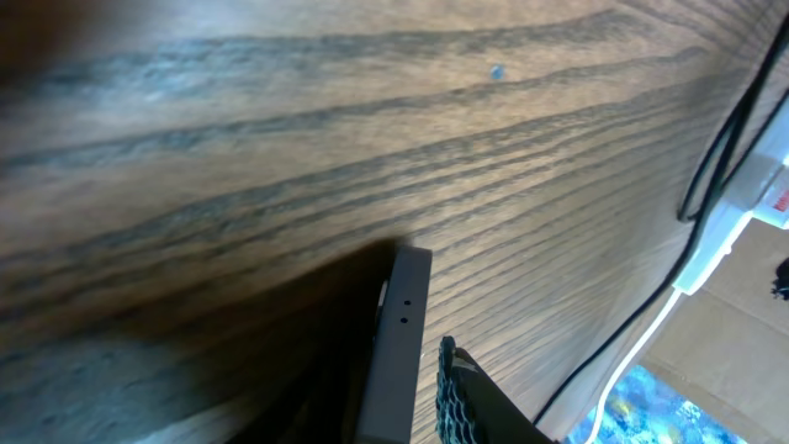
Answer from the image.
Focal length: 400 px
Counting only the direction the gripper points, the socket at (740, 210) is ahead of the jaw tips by 10.3in.
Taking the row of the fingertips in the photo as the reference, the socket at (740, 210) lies above it.
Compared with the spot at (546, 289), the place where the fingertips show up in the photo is lower.
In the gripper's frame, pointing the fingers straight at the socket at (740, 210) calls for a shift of 12.5in to the right and 3.1in down.
